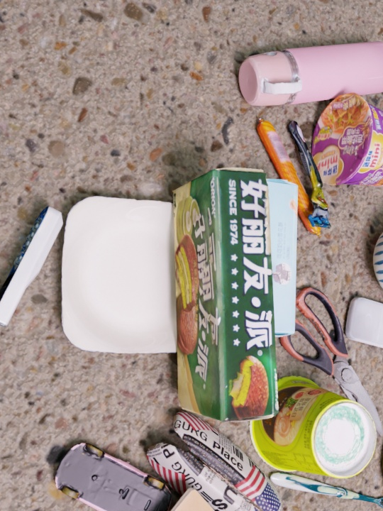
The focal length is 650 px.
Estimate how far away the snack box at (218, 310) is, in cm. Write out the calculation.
Edge pixels: (221, 168), (228, 421)
Real size ≈ 25.6 cm
Size in pixels = √((228 - 221)² + (421 - 168)²) = 253 px
Depth = focal length · real size / size in pixels = 650 · 25.6 / 253 = 65.8 cm
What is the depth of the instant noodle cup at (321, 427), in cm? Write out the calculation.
Edge pixels: (249, 427), (375, 427)
Real size ≈ 14.0 cm
Size in pixels = 375 - 249 = 126 px
Depth = focal length · real size / size in pixels = 650 · 14.0 / 126 = 72.2 cm
